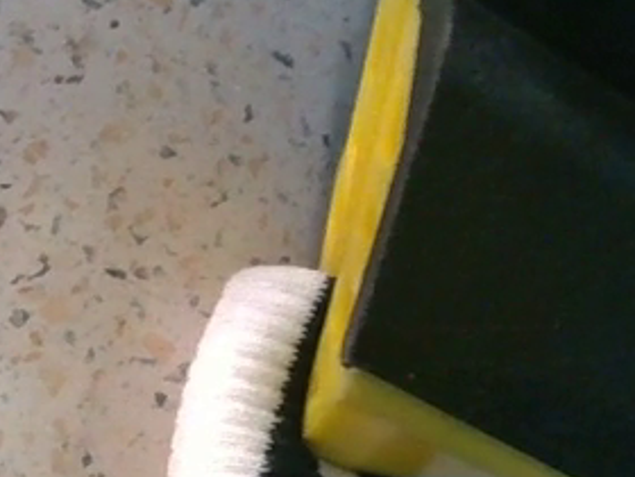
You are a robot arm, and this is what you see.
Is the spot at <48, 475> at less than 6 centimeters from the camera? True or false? False.
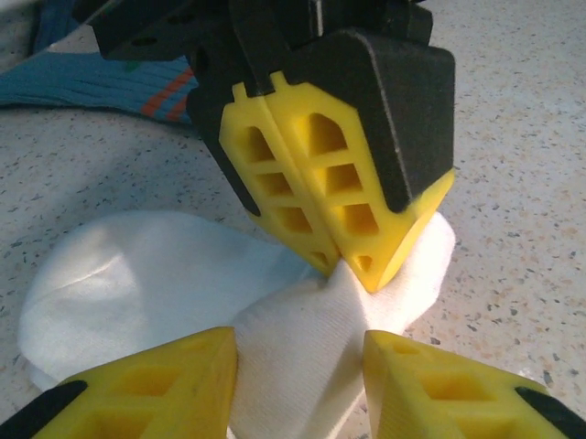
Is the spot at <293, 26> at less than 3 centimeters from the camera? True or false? False.
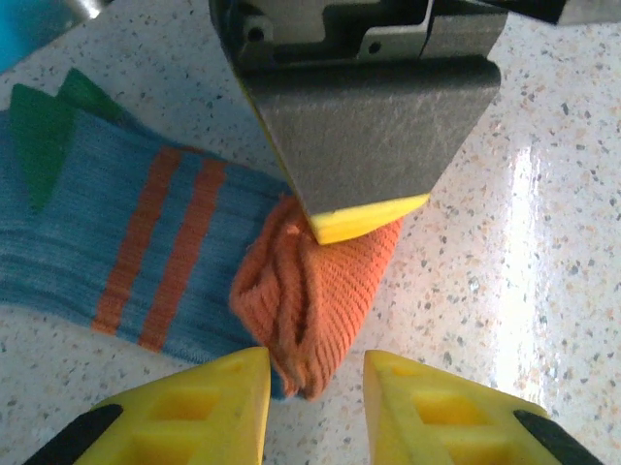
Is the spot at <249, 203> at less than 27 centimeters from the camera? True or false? True.
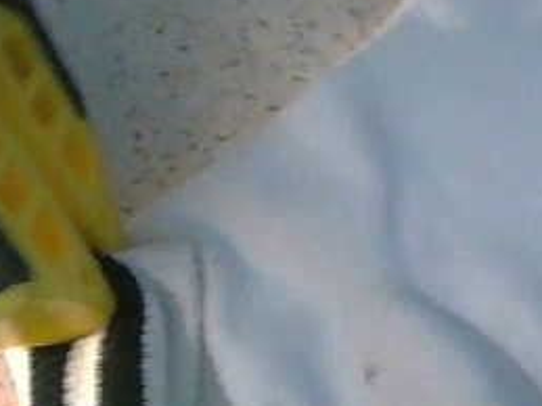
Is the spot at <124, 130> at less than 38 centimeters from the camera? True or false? True.
